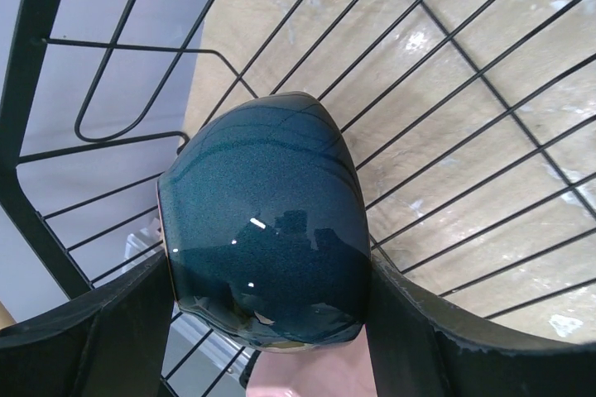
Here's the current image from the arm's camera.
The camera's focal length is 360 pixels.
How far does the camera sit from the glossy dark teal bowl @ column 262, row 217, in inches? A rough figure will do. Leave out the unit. 5
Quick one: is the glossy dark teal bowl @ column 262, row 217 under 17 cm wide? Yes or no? yes
